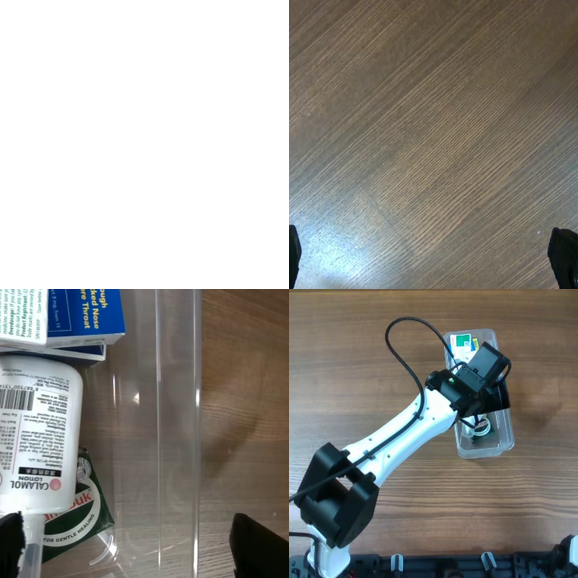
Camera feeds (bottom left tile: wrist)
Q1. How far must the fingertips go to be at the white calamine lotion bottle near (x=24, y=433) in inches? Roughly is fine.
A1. 3 inches

